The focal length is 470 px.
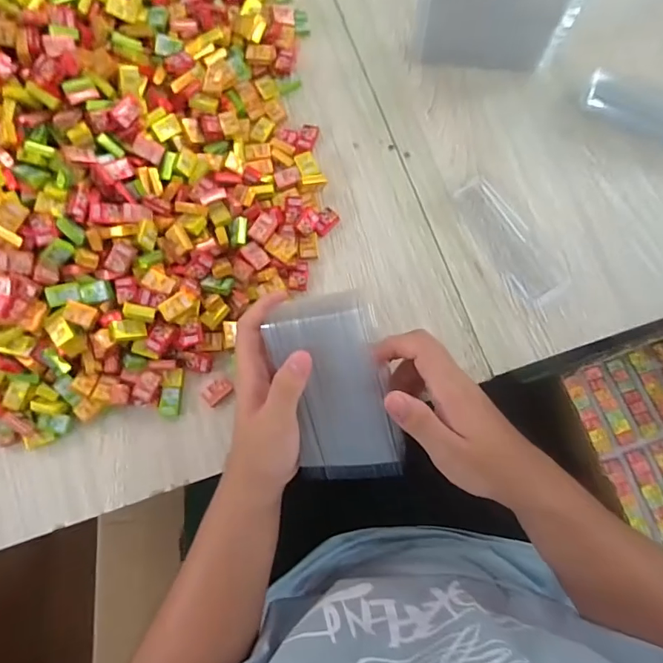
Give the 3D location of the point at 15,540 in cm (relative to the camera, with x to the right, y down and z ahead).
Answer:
(-27.4, 18.1, 40.9)

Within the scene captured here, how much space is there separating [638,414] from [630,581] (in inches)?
18.89

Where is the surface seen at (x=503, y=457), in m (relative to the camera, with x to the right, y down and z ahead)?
(0.122, 0.089, 0.334)

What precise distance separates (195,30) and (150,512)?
670 mm

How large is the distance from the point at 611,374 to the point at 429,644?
0.580 metres

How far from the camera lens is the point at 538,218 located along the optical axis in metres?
0.457

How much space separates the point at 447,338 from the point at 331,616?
0.252 metres

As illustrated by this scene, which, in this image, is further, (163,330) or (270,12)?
(270,12)

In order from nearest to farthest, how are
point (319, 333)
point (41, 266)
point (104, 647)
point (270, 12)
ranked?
point (319, 333) → point (41, 266) → point (270, 12) → point (104, 647)

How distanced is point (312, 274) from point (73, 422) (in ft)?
0.834

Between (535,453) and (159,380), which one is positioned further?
(159,380)

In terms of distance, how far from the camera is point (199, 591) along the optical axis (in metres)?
0.370

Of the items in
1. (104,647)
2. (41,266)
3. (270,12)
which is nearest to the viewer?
(41,266)

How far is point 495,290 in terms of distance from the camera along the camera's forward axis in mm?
441

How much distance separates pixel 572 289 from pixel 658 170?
0.155 m

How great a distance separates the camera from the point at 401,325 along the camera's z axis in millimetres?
435

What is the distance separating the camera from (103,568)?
2.343ft

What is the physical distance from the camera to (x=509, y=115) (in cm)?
48.9

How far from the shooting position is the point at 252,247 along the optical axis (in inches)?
17.06

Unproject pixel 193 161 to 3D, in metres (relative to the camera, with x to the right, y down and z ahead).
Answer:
(-0.131, -0.162, 0.449)

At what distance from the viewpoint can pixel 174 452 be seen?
1.374ft

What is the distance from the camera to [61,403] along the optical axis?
1.368 ft

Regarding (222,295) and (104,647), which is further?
(104,647)
